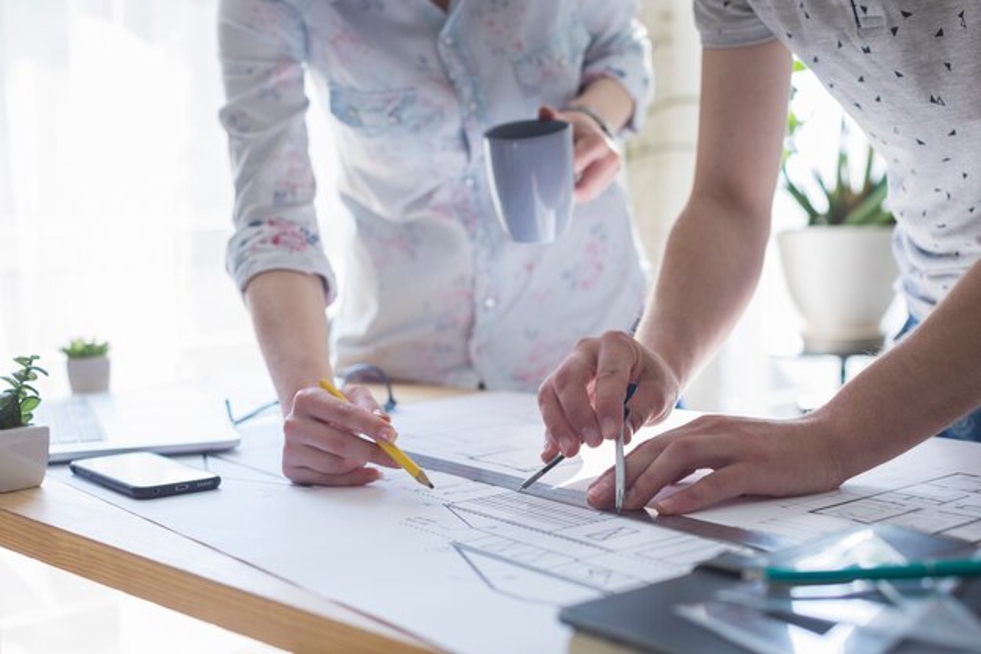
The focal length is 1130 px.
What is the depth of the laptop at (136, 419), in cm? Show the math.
Edge pixels: (35, 423), (226, 410)
Actual size across the line of sight: about 22.8 cm
Apparent size = sqrt((226 - 35)^2 + (423 - 410)^2) = 191 px
Distance = focal length * actual size / apparent size = 1130 * 22.8 / 191 = 134.9 cm
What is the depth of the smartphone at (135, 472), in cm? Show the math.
Edge pixels: (75, 475), (217, 475)
Actual size across the line of sight: about 13.4 cm
Apparent size = 217 - 75 = 142 px
Distance = focal length * actual size / apparent size = 1130 * 13.4 / 142 = 106.6 cm
